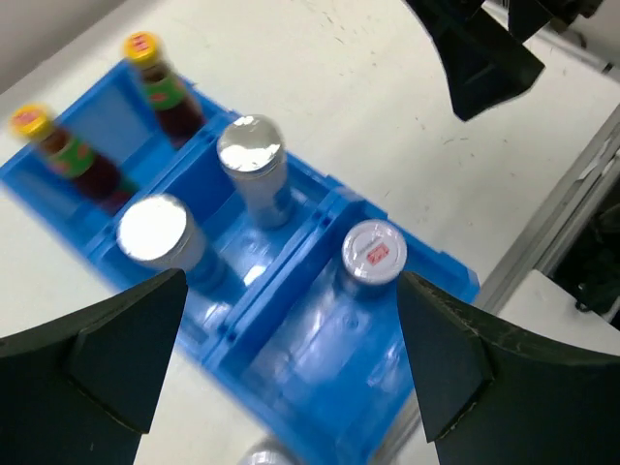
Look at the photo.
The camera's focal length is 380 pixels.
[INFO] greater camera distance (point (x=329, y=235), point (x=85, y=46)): point (x=85, y=46)
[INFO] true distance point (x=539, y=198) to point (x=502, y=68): 12.9in
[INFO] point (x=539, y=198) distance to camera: 18.8in
